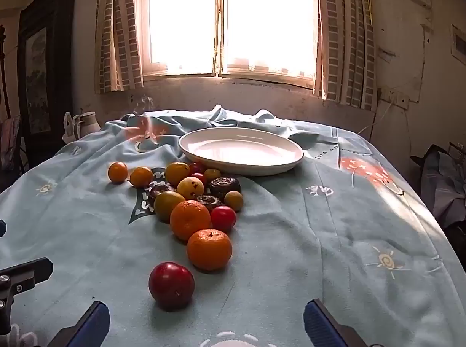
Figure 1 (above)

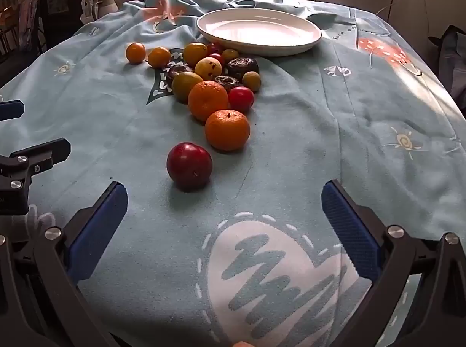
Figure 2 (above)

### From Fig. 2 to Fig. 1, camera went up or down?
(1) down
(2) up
2

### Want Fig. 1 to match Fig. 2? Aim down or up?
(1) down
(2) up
1

